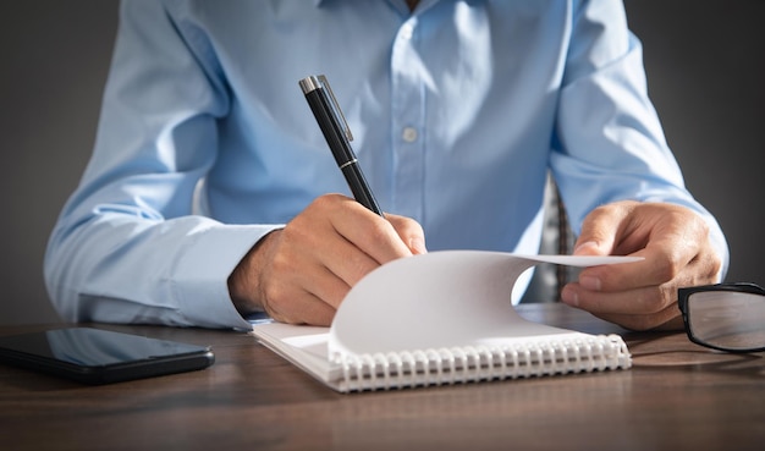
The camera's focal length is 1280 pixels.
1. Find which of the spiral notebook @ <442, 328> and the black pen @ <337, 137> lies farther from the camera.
The black pen is farther.
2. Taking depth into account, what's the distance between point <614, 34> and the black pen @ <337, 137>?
Roughly 39.3 cm in a straight line.
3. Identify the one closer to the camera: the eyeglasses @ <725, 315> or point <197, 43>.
The eyeglasses @ <725, 315>, it seems.
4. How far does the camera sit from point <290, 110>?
I'd estimate 102.0 cm.
